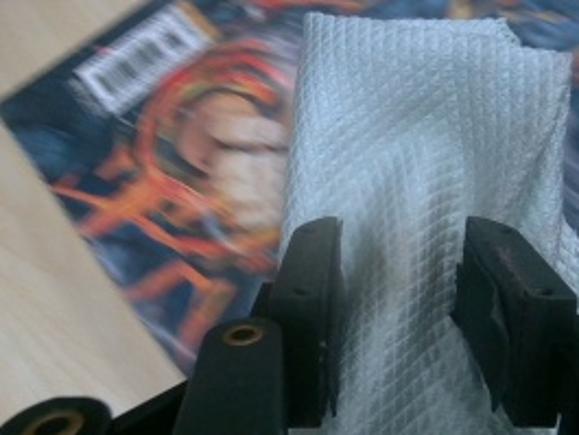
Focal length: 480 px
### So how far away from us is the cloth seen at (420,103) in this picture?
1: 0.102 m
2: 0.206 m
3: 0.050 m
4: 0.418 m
1

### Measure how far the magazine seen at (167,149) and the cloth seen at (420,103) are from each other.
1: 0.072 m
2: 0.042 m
1

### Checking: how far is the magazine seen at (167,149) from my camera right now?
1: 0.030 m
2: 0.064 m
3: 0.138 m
3

